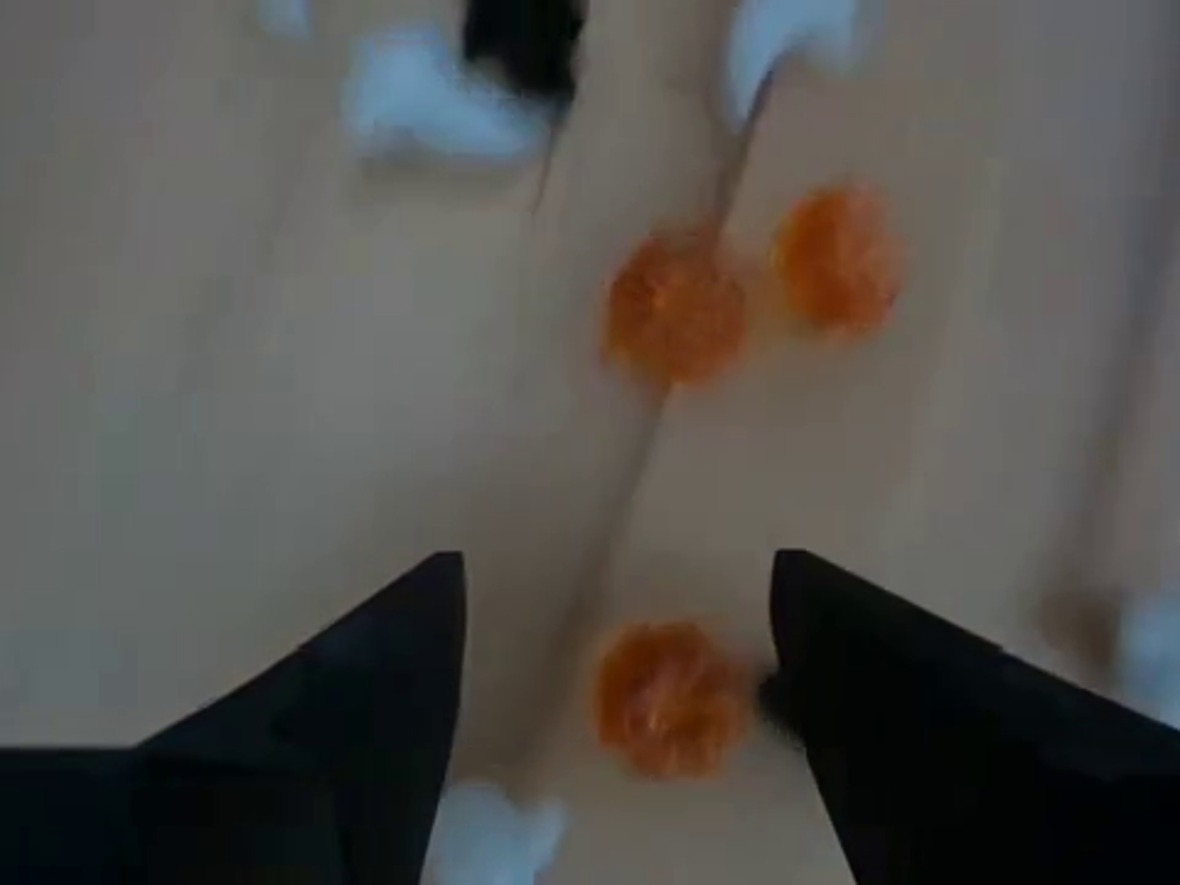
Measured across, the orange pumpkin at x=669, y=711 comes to 2.5 cm.
